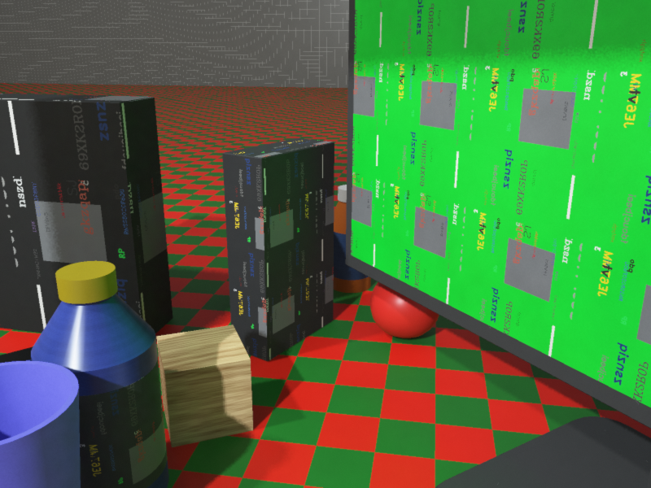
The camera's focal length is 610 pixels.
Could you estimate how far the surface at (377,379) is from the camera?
48.8cm
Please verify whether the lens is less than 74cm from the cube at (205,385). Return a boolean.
true
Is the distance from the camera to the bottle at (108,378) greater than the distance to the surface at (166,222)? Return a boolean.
false
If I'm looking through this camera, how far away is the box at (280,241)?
49.7cm
